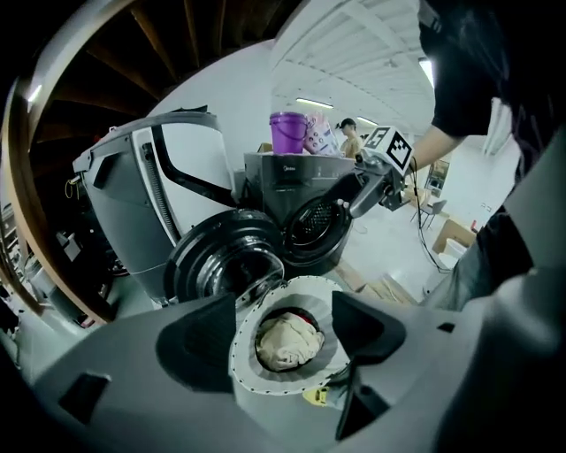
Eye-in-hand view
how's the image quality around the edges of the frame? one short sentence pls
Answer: The edges are dark and strongly warped by the fisheye lens.
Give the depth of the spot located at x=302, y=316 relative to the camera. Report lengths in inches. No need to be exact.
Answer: ~25 inches
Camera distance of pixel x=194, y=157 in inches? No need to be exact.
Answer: ~17 inches
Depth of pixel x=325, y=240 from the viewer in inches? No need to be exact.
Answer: ~31 inches
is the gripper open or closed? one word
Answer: Open
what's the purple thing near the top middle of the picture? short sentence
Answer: It's a plastic bucket with a handle.
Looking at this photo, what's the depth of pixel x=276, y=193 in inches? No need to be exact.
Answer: ~20 inches
